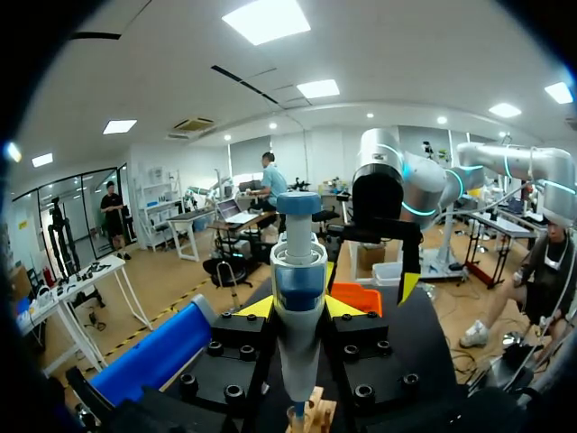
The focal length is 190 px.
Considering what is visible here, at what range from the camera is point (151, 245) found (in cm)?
345.1

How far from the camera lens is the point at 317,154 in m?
4.932

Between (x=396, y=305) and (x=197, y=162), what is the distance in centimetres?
585.2

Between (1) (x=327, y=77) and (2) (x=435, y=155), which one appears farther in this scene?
(1) (x=327, y=77)

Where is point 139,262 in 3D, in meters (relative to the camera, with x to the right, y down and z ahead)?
(-3.189, 0.736, 2.831)

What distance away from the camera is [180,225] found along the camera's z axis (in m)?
4.050

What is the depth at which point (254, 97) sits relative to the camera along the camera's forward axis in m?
2.667

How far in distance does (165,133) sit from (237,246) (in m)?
3.319

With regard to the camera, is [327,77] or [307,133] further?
[307,133]

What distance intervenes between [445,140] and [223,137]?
6340 millimetres

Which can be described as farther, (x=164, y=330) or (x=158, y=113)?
(x=158, y=113)

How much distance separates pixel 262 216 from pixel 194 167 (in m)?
3.904

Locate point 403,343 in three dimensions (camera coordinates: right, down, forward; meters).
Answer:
(0.296, 0.329, 0.400)

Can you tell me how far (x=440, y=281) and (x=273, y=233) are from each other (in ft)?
7.558

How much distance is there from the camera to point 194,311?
251 mm

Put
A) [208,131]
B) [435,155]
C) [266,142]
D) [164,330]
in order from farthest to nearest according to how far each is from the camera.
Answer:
[266,142]
[208,131]
[435,155]
[164,330]

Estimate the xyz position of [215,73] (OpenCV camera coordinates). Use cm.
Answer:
(-100.7, -187.7, 164.2)

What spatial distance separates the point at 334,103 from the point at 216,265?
346.4 centimetres

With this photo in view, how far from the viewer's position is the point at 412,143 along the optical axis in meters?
4.160

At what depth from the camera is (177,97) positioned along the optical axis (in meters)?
1.938

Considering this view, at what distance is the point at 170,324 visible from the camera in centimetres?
20.8

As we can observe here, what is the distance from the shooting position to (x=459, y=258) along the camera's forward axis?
82.47 inches

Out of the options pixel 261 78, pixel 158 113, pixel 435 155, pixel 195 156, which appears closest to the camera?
pixel 435 155
